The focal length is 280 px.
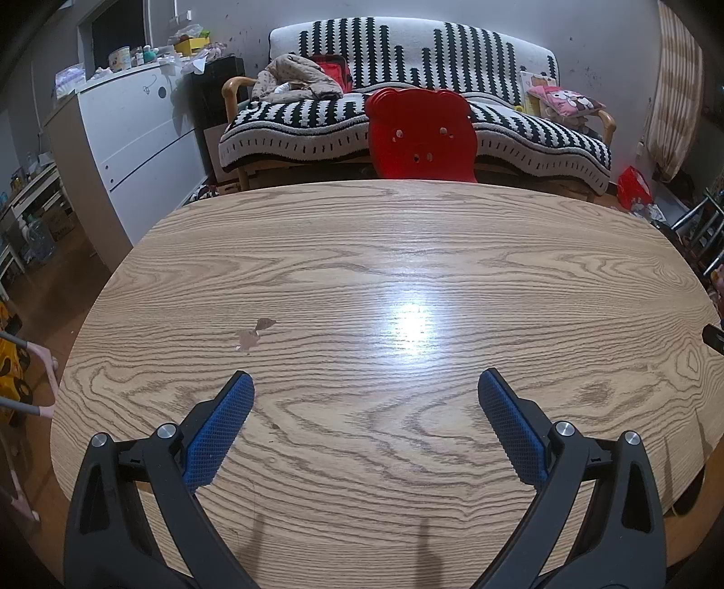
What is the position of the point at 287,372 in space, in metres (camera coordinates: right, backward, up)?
(-0.061, -0.210, -0.063)

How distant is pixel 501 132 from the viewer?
30.34 inches

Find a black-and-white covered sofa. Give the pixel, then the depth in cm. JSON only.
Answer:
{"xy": [407, 76], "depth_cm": 104.5}

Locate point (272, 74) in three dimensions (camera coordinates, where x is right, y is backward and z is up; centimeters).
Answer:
(-43.2, -96.7, 104.3)

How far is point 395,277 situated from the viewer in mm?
278

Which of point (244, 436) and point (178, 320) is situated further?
point (178, 320)

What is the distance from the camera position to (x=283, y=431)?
178mm

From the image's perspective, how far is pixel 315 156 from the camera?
0.886 meters

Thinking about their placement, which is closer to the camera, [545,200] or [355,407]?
[355,407]

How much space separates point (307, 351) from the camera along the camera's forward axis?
0.735ft

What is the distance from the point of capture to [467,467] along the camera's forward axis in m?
0.155

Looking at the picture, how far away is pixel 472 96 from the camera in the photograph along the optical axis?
3.417 ft

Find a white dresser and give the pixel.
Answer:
(131, 140)

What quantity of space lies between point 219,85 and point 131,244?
0.975m

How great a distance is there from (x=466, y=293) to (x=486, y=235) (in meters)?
0.113

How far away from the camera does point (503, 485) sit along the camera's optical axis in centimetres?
14.1

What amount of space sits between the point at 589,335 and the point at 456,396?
172mm

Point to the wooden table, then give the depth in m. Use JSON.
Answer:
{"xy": [385, 253], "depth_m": 0.304}

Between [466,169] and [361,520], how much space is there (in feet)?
2.680

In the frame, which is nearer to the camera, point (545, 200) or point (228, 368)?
point (228, 368)
